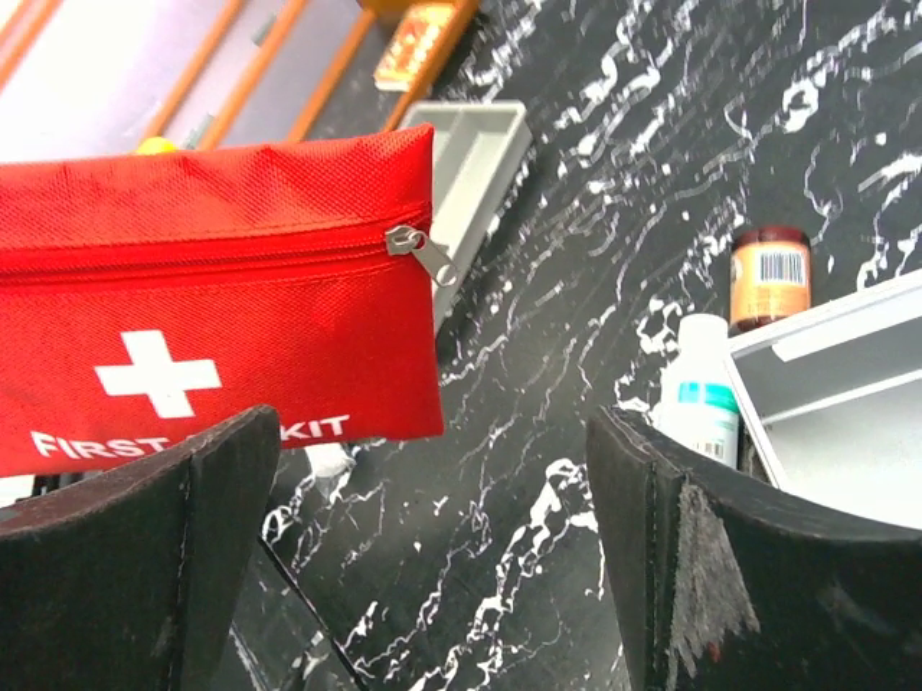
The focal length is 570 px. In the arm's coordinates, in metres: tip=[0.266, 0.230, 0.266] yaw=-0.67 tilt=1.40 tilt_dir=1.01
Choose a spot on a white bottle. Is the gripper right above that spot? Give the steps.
White bottle: at (696, 413)
Where the gripper would land: (656, 544)
Error right in the picture ≈ 0.043 m
Error up in the picture ≈ 0.060 m
Picture right, in the arm's axes = (cos(yaw), sin(yaw)) = (cos(-0.67), sin(-0.67)) = (0.784, -0.621)
Picture up, in the arm's axes = (-sin(yaw), cos(yaw)) = (0.621, 0.784)
Move = error right * picture right + error up * picture up = 0.043 * (0.784, -0.621) + 0.060 * (0.621, 0.784) = (0.071, 0.020) m
New position = tip + move = (0.266, 0.230) + (0.071, 0.020) = (0.337, 0.250) m
Length of the move = sqrt(0.071^2 + 0.020^2) = 0.074 m
Lined up (within 0.02 m)? 0.074 >= 0.02, so no
